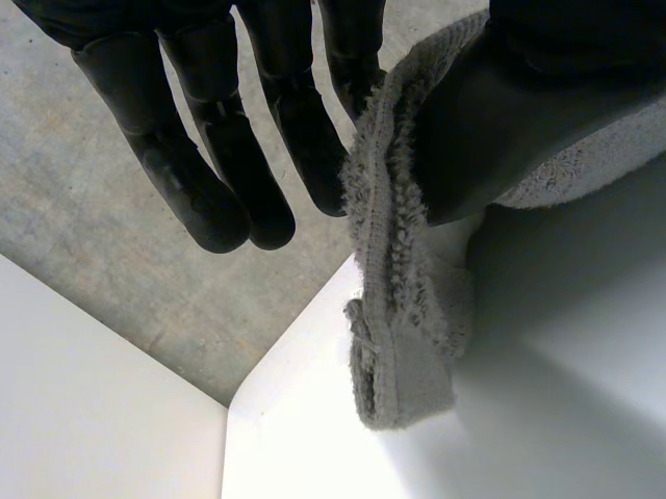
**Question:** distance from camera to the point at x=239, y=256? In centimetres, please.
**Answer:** Approximately 58.3 cm.

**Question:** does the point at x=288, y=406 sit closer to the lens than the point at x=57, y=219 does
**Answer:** Yes.

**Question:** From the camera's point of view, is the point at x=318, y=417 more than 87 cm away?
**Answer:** No.

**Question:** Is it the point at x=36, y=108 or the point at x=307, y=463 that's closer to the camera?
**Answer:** The point at x=307, y=463.

